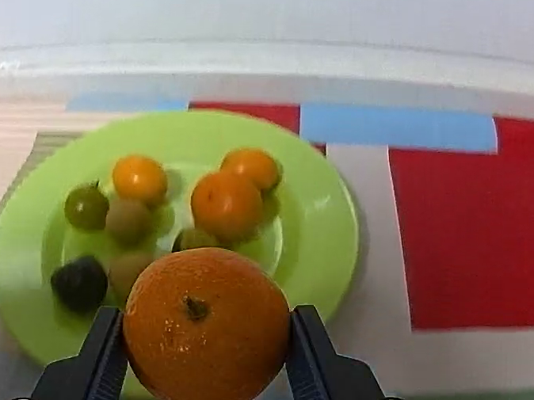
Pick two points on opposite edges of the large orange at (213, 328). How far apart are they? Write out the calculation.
True span ≈ 3.9 cm
Endpoints: (125, 347), (289, 313)
Span in pixels = √((289 − 125)² + (347 − 313)²) = 167 px
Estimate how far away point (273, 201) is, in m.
0.300
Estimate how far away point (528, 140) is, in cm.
31.7
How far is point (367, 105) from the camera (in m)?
0.353
